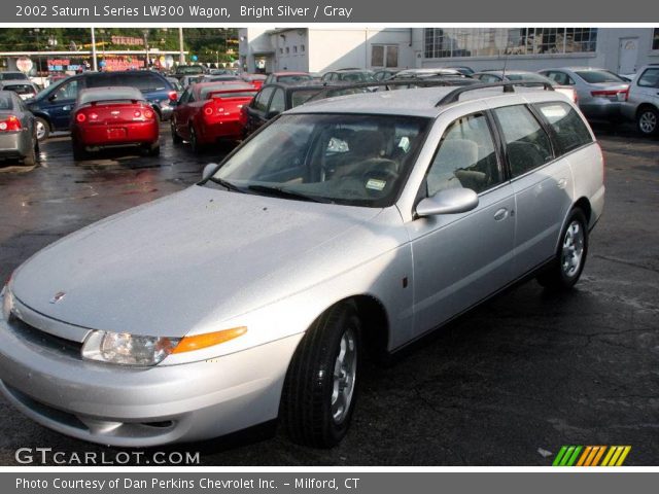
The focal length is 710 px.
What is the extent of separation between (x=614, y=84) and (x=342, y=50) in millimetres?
35779

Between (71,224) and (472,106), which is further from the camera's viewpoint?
(71,224)

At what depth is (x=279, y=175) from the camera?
4445mm

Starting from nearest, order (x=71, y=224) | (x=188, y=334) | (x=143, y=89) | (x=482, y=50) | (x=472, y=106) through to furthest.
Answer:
(x=188, y=334) → (x=472, y=106) → (x=71, y=224) → (x=143, y=89) → (x=482, y=50)

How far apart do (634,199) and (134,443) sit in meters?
8.17

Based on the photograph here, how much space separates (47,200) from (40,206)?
1.64ft

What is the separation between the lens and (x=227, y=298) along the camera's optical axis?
2.99 meters

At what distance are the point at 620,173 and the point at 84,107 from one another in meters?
9.99

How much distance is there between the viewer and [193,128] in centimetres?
1555

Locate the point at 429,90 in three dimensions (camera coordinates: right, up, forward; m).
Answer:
(0.72, 1.13, 5.11)

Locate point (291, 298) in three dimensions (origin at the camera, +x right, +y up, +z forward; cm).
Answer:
(-16, -22, 308)

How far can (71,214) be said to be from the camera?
9195 millimetres

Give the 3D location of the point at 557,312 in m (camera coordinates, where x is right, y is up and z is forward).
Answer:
(1.67, -0.48, 5.21)

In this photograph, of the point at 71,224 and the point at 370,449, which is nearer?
the point at 370,449

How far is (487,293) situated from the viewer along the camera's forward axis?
446 cm

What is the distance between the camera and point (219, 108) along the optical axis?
48.9 feet

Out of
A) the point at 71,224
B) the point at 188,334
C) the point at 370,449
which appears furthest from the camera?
the point at 71,224

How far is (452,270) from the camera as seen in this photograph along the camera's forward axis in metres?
4.04

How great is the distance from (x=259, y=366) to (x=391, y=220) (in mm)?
1154

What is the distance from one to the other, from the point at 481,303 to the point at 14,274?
2.68 m

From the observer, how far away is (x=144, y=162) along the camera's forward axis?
14336mm

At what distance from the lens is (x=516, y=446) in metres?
3.40
